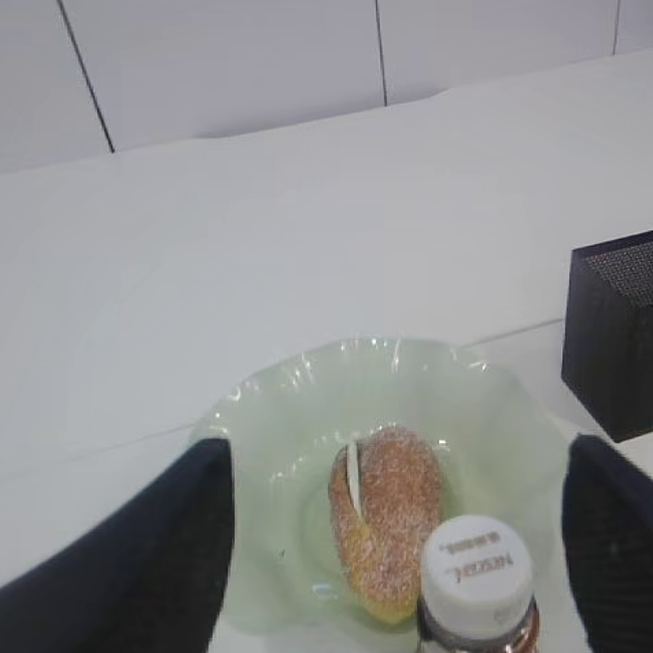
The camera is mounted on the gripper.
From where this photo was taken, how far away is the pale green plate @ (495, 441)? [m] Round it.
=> 0.41 metres
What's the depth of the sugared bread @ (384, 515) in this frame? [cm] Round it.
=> 34 centimetres
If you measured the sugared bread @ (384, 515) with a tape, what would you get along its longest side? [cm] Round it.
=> 10 centimetres
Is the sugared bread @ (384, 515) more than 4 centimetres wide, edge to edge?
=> Yes
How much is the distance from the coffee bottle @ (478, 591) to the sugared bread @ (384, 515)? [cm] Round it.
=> 16 centimetres
